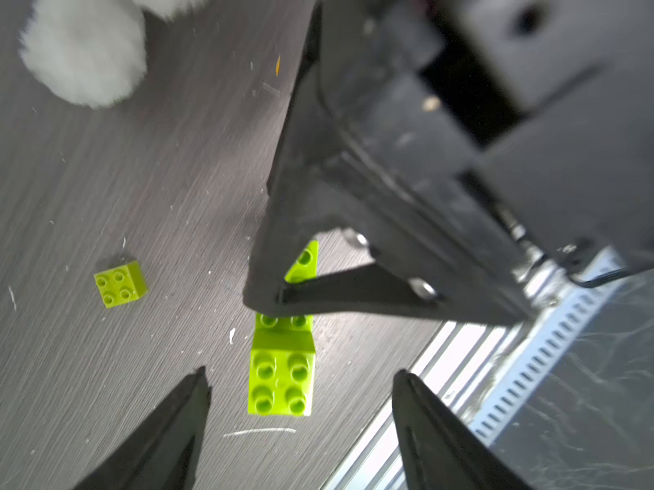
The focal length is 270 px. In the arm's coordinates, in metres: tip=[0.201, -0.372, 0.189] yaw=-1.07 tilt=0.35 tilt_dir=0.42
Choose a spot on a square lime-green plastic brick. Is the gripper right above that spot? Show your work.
Square lime-green plastic brick: at (283, 349)
Going straight down, the gripper lands at: (293, 343)
Gap right in the image ≈ -0.004 m
Gap up in the image ≈ -0.003 m
Image right, in the arm's axes = (cos(yaw), sin(yaw)) = (cos(-1.07), sin(-1.07)) = (0.480, -0.877)
Image up, in the arm's axes = (-sin(yaw), cos(yaw)) = (0.877, 0.480)
Move = gap right * image right + gap up * image up = -0.004 * (0.480, -0.877) + (-0.003) * (0.877, 0.480) = (-0.005, 0.002) m
Goal = tip + move = (0.201, -0.372) + (-0.005, 0.002) = (0.196, -0.370) m
Length of the move = sqrt((-0.005)^2 + 0.002^2) = 0.005 m
Lined up (within 0.02 m)? 0.005 < 0.02, so yes
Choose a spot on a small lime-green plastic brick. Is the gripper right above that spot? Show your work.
Small lime-green plastic brick: at (122, 288)
Going straight down, the gripper lands at: (293, 343)
Gap right in the image ≈ -0.152 m
Gap up in the image ≈ -0.013 m, after correcting for the viewing angle (in raw pixels, the point is above the landing spot)
Image right, in the arm's axes = (cos(yaw), sin(yaw)) = (cos(-1.07), sin(-1.07)) = (0.480, -0.877)
Image up, in the arm's axes = (-sin(yaw), cos(yaw)) = (0.877, 0.480)
Move = gap right * image right + gap up * image up = -0.152 * (0.480, -0.877) + (-0.013) * (0.877, 0.480) = (-0.084, 0.127) m
Goal = tip + move = (0.201, -0.372) + (-0.084, 0.127) = (0.117, -0.245) m
Length of the move = sqrt((-0.084)^2 + 0.127^2) = 0.152 m
Lined up (within 0.02 m)? 0.152 >= 0.02, so no
